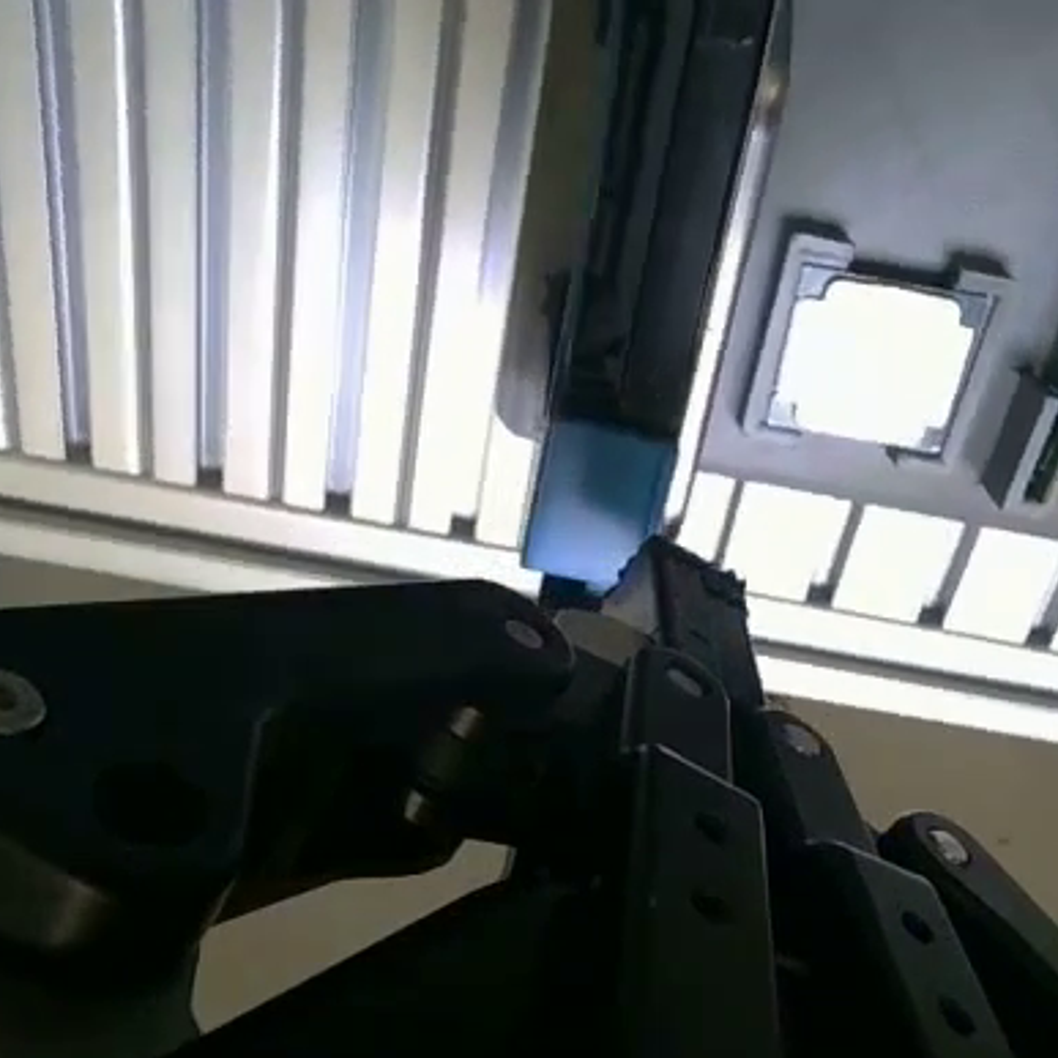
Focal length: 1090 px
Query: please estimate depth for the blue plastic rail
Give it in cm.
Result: 16.9 cm
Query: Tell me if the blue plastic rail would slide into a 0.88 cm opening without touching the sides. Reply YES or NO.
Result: NO
